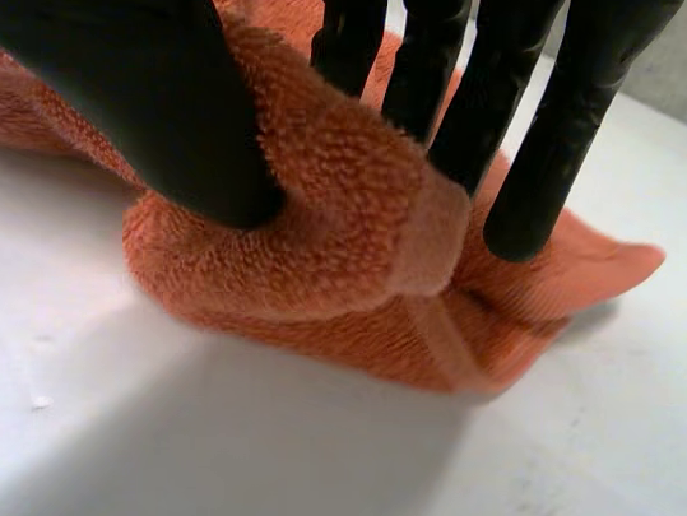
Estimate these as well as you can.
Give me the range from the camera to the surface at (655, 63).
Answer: 20.7 inches
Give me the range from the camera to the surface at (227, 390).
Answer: 4.9 inches
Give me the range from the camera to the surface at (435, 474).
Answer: 4.9 inches
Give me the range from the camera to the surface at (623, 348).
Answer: 7.2 inches
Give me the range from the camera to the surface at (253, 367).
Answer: 5.2 inches
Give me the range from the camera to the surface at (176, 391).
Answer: 4.7 inches
